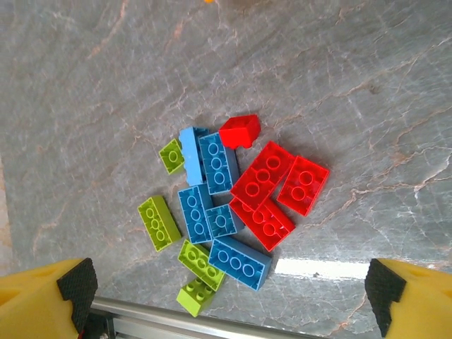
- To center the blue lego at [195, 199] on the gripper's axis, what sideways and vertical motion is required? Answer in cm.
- 3.9 centimetres left, 9.9 centimetres down
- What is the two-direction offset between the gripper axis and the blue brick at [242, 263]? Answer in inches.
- 0.6 inches right, 5.7 inches down
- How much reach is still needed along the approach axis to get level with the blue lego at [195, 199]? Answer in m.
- About 0.199 metres
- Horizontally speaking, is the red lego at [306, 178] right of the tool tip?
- Yes
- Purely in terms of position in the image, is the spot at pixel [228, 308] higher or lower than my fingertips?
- Lower
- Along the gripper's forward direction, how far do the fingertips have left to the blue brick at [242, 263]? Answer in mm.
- About 149 millimetres
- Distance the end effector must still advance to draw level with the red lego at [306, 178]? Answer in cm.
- About 15.5 centimetres
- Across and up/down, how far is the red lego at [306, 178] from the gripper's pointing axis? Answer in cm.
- 7.1 centimetres right, 4.8 centimetres down
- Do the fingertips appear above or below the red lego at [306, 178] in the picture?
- Below
